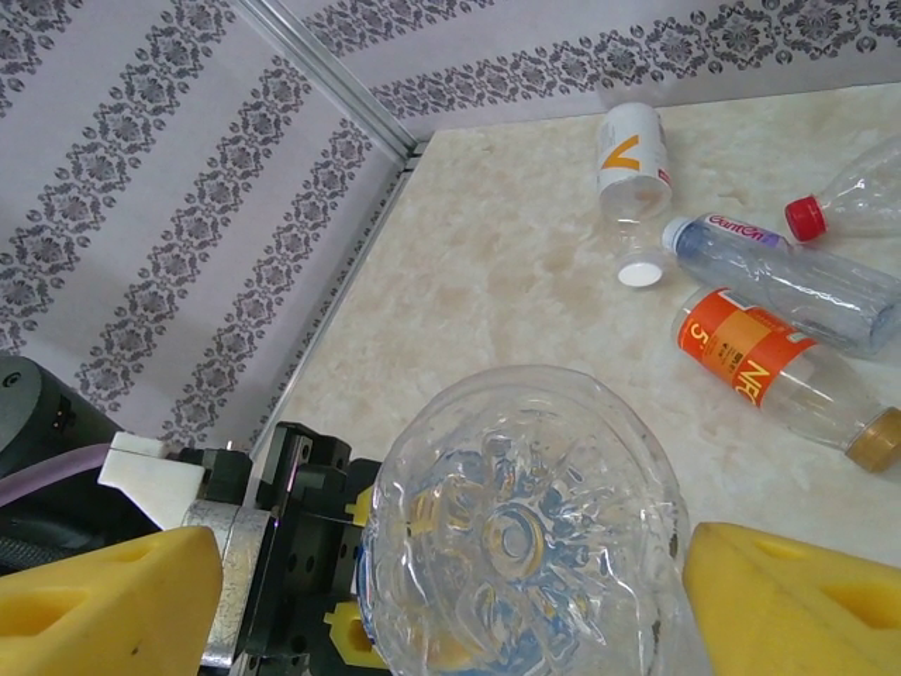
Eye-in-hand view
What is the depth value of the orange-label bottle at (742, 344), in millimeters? 378
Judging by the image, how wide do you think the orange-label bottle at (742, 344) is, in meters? 0.073
